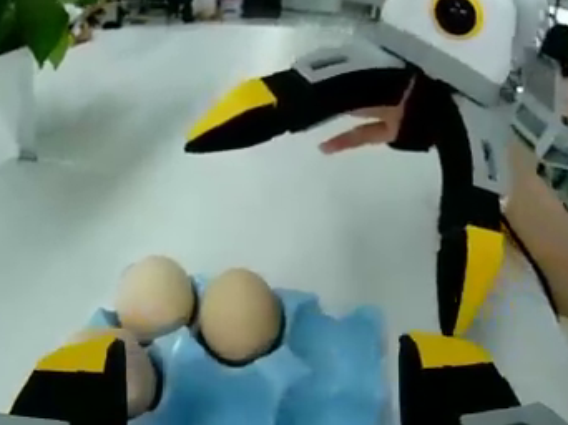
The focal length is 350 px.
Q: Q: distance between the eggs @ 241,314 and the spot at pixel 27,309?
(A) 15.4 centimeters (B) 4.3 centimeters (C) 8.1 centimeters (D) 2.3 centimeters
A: (A) 15.4 centimeters
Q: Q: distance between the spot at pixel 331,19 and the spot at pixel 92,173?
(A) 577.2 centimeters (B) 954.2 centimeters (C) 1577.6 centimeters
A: (A) 577.2 centimeters
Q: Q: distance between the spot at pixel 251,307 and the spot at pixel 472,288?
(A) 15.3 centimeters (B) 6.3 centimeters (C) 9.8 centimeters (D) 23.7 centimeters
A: (C) 9.8 centimeters
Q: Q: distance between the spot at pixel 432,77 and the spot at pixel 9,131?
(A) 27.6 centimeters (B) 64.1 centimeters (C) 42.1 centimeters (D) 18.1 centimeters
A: (C) 42.1 centimeters
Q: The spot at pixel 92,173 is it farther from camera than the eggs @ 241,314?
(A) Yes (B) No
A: (A) Yes
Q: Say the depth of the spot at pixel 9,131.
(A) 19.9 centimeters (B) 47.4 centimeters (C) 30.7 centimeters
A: (C) 30.7 centimeters
